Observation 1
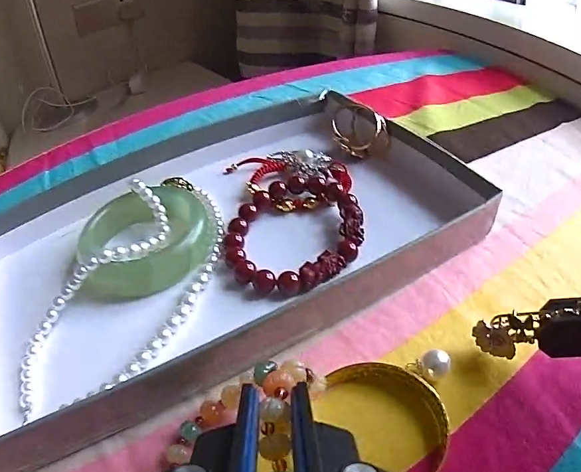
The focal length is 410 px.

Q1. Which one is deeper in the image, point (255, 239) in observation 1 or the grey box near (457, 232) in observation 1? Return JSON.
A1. {"result": "point (255, 239) in observation 1"}

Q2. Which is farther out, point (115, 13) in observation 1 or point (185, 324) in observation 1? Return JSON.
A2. {"result": "point (115, 13) in observation 1"}

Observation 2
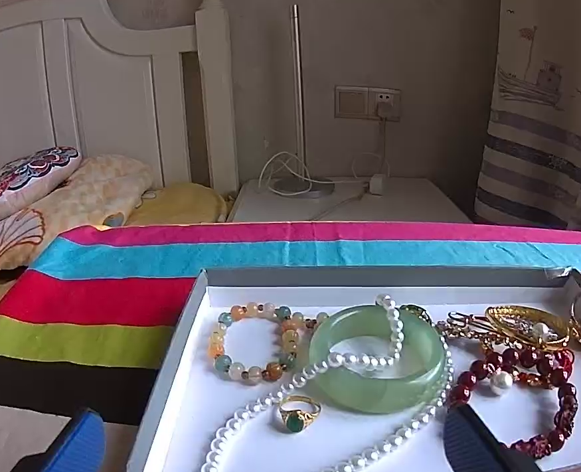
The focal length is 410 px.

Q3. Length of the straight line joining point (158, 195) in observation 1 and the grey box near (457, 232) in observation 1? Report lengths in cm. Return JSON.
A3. {"result_cm": 16.9}

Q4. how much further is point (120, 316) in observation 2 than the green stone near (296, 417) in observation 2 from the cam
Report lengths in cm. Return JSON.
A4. {"result_cm": 10.1}

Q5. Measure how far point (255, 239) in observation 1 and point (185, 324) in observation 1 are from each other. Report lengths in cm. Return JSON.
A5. {"result_cm": 6.6}

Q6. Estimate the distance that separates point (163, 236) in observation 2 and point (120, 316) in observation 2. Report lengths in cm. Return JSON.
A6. {"result_cm": 14.1}

